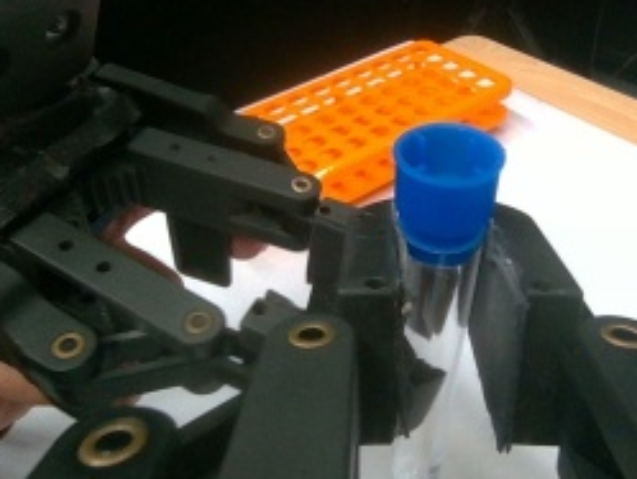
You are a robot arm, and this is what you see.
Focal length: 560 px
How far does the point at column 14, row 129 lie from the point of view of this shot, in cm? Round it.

13cm or so.

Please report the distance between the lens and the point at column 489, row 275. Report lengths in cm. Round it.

The depth is 8cm.

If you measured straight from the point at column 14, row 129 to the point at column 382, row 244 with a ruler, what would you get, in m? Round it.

Approximately 0.09m.

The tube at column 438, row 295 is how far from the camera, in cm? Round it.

It's roughly 8cm from the lens.

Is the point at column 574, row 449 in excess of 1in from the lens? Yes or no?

yes

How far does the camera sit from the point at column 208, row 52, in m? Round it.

I'd estimate 1.12m.

